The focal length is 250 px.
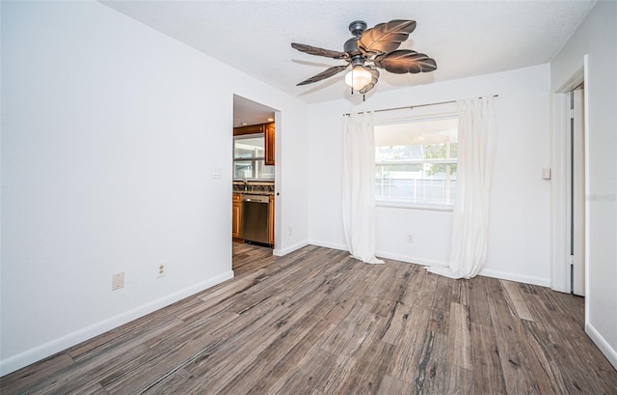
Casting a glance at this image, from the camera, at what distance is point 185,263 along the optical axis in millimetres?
2430

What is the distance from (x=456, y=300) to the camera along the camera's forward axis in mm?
2402

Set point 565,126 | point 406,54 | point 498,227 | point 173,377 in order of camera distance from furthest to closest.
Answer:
point 498,227, point 565,126, point 406,54, point 173,377

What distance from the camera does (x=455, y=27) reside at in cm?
208

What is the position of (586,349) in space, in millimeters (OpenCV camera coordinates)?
(1873, 1019, 1676)

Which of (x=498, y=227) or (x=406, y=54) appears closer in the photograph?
(x=406, y=54)

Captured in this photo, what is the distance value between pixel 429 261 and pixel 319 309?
1.94 meters

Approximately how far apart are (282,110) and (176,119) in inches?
66.7

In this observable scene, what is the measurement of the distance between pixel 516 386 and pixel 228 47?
3.34 m

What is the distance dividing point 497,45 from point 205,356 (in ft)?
11.7

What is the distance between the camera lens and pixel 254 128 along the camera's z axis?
4.66 m

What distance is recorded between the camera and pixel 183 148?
2371 millimetres

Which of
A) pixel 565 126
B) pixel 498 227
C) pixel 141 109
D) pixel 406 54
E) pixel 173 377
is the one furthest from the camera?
pixel 498 227

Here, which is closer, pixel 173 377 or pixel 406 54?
pixel 173 377

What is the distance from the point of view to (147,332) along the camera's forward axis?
1873 millimetres

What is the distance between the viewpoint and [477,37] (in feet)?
7.28

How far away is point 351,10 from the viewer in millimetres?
1860

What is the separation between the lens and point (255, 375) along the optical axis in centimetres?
147

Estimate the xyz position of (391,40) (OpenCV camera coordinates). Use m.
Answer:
(0.53, -1.01, 1.59)

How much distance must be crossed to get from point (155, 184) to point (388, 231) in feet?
9.89

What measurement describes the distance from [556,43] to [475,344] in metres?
2.74

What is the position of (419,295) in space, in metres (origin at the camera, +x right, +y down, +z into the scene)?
(1.13, 0.99, 2.53)

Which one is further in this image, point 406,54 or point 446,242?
point 446,242
